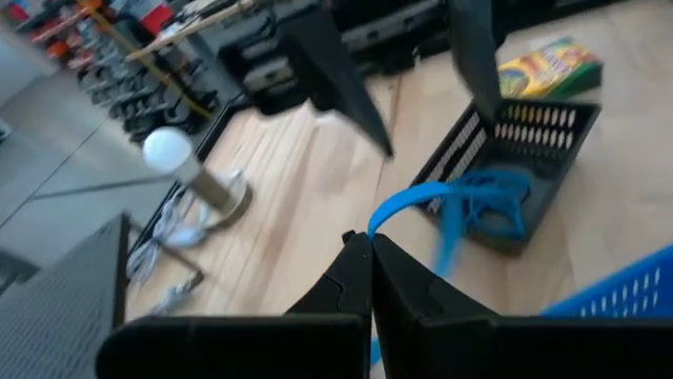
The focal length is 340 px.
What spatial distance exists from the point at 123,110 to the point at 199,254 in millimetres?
3163

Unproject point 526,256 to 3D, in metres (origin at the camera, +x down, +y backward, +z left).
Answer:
(0.054, -0.287, -0.158)

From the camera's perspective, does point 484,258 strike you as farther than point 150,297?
No

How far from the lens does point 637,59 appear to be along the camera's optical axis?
1.200ft

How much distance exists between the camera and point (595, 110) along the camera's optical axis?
284 mm

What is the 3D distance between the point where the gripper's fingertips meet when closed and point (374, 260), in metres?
0.023

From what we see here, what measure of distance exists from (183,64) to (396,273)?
11.202 ft

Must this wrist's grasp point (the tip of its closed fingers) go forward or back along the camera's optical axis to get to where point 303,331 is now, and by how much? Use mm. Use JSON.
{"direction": "back", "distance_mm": 74}

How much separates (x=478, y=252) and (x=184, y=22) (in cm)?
241.0

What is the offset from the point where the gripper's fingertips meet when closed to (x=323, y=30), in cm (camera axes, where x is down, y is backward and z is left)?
(-9.6, -5.0, 1.8)

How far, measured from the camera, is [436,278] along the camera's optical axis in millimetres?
73

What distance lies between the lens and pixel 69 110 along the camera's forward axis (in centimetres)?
510.5

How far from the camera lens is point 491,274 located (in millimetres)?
291

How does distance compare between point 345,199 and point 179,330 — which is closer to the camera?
point 179,330

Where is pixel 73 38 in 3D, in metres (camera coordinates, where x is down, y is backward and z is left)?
(-1.146, -2.506, 1.980)

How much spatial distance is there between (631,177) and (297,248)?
1.102 feet

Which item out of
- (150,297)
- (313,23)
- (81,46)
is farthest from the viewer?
(81,46)

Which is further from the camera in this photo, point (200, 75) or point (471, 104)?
point (200, 75)

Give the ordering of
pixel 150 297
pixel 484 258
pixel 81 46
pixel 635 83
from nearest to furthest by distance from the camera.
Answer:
pixel 484 258
pixel 635 83
pixel 150 297
pixel 81 46

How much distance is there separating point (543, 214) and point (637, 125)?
148 millimetres

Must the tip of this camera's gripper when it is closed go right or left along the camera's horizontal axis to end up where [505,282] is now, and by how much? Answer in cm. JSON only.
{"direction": "right", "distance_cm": 12.8}

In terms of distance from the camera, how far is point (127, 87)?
8.906 feet

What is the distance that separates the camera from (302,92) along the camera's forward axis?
0.210 m

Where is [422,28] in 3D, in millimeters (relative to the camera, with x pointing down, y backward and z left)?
(-91, -189, -46)

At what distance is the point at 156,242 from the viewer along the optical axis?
51.4 centimetres

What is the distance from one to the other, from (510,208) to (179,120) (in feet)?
9.992

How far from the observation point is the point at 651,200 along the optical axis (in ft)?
0.891
